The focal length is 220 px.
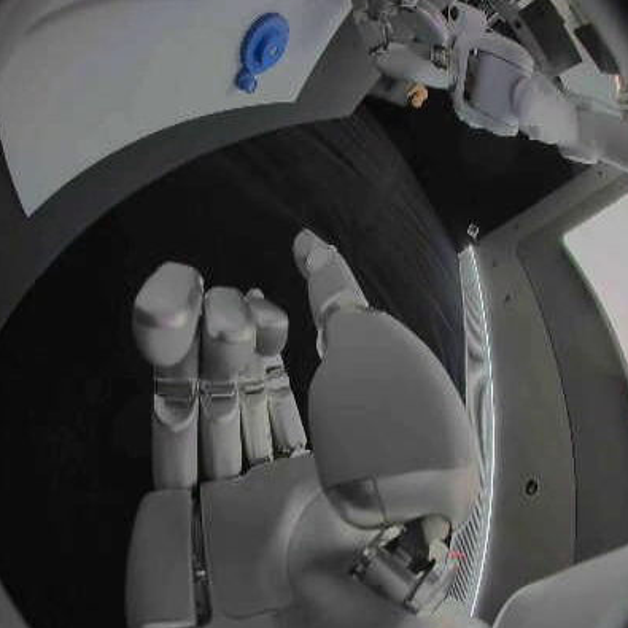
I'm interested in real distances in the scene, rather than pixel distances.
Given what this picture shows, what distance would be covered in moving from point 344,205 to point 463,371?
1588 mm

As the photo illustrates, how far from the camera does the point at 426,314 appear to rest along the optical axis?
1415 mm

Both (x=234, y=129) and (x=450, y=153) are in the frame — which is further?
(x=450, y=153)

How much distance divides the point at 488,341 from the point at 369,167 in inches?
67.79

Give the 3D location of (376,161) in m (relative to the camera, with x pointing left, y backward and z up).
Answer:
(-0.542, -1.662, 1.072)

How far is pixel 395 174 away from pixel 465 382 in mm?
1706

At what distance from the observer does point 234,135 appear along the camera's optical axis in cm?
27.5

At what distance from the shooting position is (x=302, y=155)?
1.06 m

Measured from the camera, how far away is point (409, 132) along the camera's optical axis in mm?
2072

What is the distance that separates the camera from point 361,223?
1.20m

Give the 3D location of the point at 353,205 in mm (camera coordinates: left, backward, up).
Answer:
(-236, -1203, 515)

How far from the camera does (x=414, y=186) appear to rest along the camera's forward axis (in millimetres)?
2164

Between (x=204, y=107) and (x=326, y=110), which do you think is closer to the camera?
(x=204, y=107)

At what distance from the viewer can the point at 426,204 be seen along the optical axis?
2.33 meters

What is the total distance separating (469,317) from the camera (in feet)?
6.86

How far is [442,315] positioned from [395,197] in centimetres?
89.2

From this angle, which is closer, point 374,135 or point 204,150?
point 204,150

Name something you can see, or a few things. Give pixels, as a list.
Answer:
- board (124,78)
